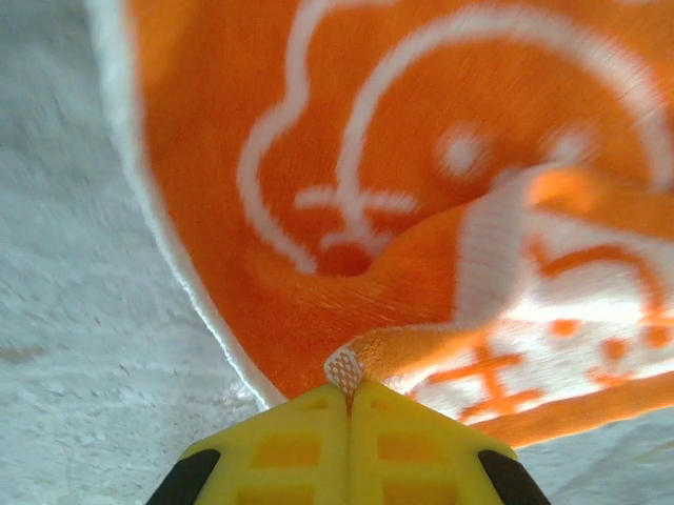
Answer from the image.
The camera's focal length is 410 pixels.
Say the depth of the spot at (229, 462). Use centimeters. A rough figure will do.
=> 6 cm
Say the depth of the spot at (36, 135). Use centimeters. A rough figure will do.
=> 13 cm
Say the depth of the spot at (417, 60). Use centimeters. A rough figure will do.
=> 13 cm
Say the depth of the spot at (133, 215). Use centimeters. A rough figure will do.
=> 13 cm
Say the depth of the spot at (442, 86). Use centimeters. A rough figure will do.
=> 13 cm
